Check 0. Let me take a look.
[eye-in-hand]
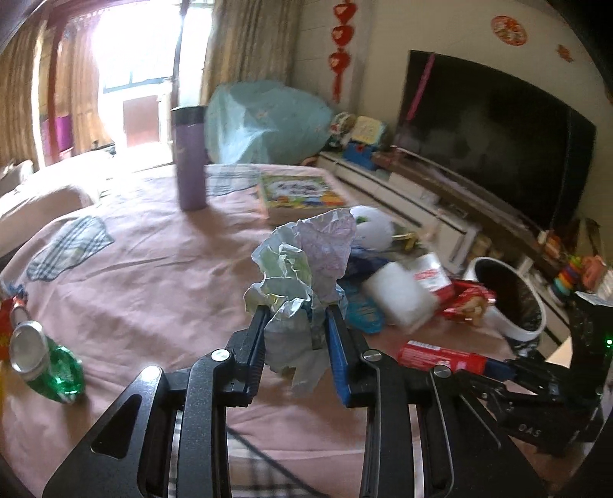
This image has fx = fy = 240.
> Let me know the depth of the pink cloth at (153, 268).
Its depth is about 0.280 m.
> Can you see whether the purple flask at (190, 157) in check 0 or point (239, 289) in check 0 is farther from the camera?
The purple flask at (190, 157) in check 0 is deeper.
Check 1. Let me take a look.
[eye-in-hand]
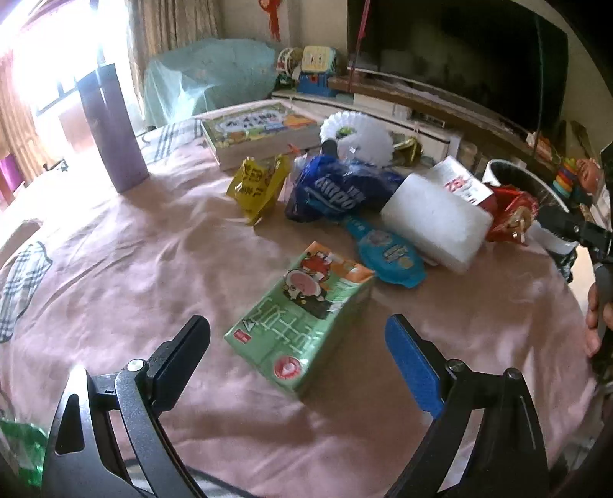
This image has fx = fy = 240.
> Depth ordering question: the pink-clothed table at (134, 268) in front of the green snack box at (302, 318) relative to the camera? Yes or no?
No.
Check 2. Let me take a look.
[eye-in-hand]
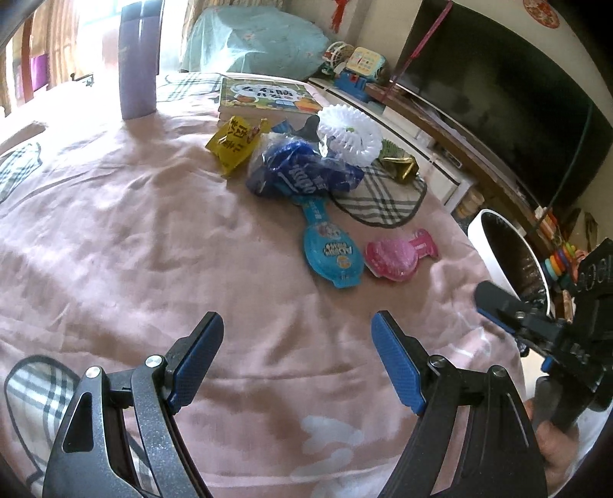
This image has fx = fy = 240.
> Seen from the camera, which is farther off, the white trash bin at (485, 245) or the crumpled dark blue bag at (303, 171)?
The white trash bin is the farther one.
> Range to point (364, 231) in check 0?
Approximately 0.341 m.
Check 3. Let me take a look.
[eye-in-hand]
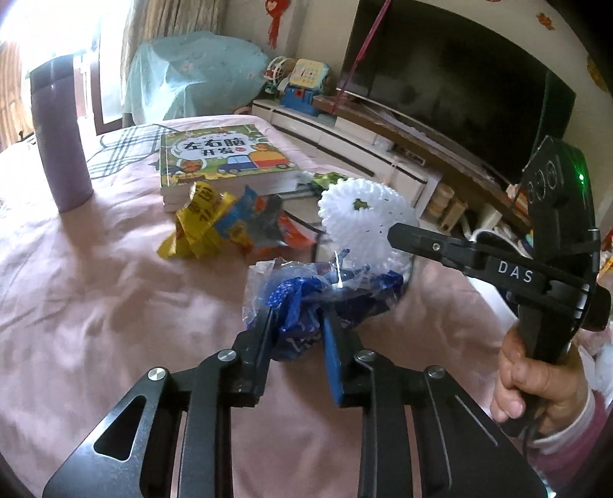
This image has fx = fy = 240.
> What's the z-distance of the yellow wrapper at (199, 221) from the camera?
Looks like 0.161 m.
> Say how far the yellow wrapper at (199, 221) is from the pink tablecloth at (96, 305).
I'd say 0.112 m.
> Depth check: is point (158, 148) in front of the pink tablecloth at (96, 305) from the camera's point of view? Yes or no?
No.
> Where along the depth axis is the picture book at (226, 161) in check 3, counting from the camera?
The camera is 0.254 m from the picture book at (226, 161) in check 3.
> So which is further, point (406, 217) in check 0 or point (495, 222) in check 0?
Point (406, 217) in check 0 is the farther one.
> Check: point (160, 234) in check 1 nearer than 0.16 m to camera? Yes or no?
No.
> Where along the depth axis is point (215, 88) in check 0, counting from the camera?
About 1.745 m.
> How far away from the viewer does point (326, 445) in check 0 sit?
0.145 m, roughly.
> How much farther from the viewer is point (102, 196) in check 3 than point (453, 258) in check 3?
Roughly 0.107 m.
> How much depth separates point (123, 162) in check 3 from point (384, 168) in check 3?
It's 0.744 m farther away.
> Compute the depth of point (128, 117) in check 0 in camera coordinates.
The camera is 2.321 m from point (128, 117) in check 0.
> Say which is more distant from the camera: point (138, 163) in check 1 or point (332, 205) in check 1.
Point (138, 163) in check 1 is further.
